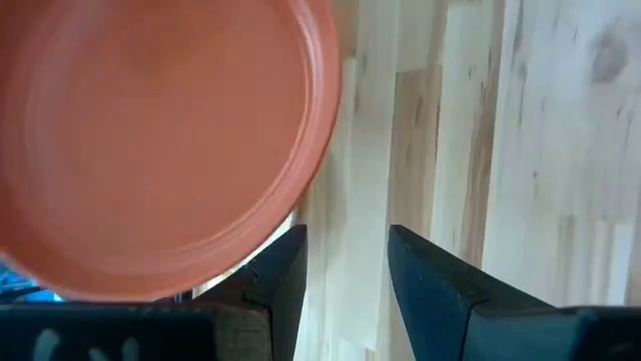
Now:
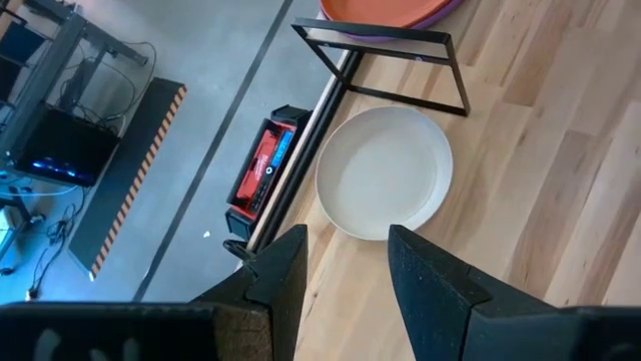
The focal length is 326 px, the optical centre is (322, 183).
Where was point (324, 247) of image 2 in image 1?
hidden
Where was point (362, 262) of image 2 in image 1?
hidden
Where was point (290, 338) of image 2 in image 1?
on the gripper
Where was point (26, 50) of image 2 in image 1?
out of view
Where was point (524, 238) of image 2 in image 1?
[390, 219]
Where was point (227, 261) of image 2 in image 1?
hidden
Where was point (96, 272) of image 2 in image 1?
hidden
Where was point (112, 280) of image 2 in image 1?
hidden
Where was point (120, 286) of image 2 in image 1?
hidden
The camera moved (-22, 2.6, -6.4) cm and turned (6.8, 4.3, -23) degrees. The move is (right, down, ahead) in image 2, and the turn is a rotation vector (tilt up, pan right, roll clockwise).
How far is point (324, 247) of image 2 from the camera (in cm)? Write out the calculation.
In image 1: hidden, so can't triangulate
Estimated depth: about 49.8 cm
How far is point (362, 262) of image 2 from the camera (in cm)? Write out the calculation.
In image 1: hidden, so can't triangulate
Estimated depth: about 46.4 cm
